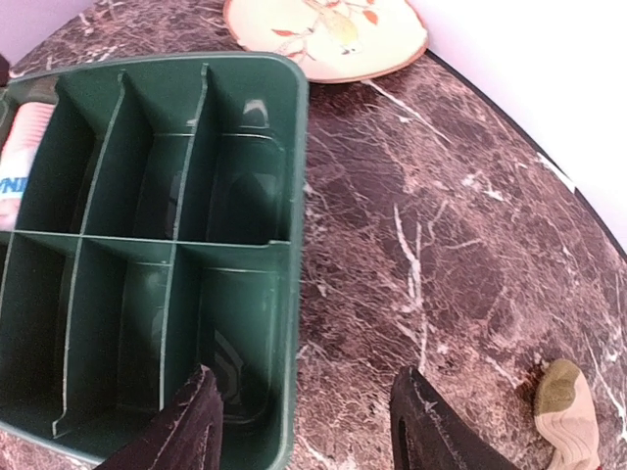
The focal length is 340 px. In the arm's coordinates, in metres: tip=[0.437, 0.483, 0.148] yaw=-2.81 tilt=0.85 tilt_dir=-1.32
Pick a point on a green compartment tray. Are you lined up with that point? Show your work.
Green compartment tray: pixel (194, 188)
Spot straight below the gripper: (297, 394)
Offset right in the image ≈ -0.061 m
Offset up in the image ≈ 0.112 m
Image right, in the arm's axes = (cos(yaw), sin(yaw)) = (cos(-2.81), sin(-2.81)) = (-0.946, -0.326)
Image up, in the arm's axes = (-sin(yaw), cos(yaw)) = (0.326, -0.946)
Move = offset right * image right + offset up * image up = -0.061 * (-0.946, -0.326) + 0.112 * (0.326, -0.946) = (0.094, -0.086) m
Target = tip + move = (0.437, 0.483) + (0.094, -0.086) = (0.531, 0.397) m
Length of the move = sqrt(0.094^2 + (-0.086)^2) = 0.127 m
Lined up (within 0.02 m)? 0.127 >= 0.02, so no
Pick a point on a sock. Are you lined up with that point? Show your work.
Sock: pixel (564, 406)
Spot straight below the gripper: (297, 394)
Offset right in the image ≈ 0.225 m
Offset up in the image ≈ -0.047 m
Image right, in the arm's axes = (cos(yaw), sin(yaw)) = (cos(-2.81), sin(-2.81)) = (-0.946, -0.326)
Image up, in the arm's axes = (-sin(yaw), cos(yaw)) = (0.326, -0.946)
Move = offset right * image right + offset up * image up = 0.225 * (-0.946, -0.326) + (-0.047) * (0.326, -0.946) = (-0.228, -0.029) m
Target = tip + move = (0.437, 0.483) + (-0.228, -0.029) = (0.209, 0.454) m
Length of the move = sqrt((-0.228)^2 + (-0.029)^2) = 0.230 m
Lined up (within 0.02 m)? 0.230 >= 0.02, so no
